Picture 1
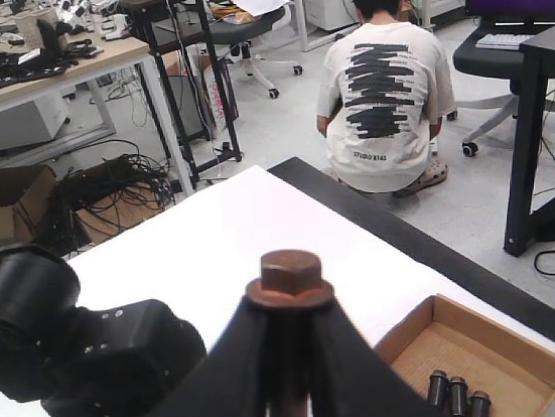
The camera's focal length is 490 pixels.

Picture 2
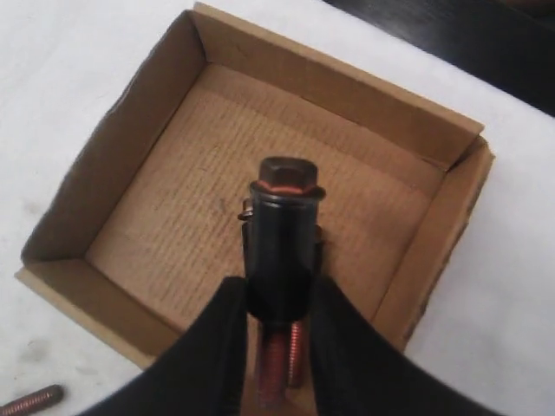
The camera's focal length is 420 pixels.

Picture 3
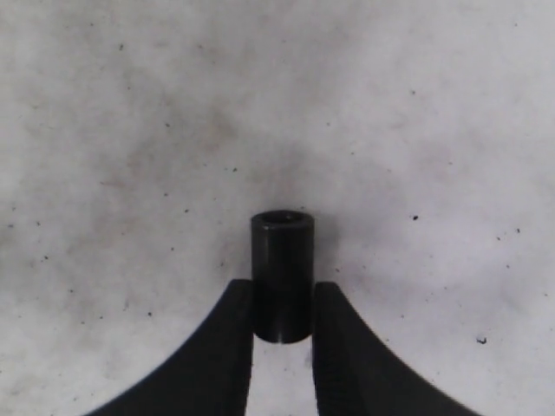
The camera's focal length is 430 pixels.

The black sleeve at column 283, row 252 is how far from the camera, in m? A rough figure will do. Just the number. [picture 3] 0.1
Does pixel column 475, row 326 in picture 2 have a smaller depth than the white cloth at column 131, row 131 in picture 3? No.
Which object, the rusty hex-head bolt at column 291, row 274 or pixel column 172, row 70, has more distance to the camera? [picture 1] pixel column 172, row 70
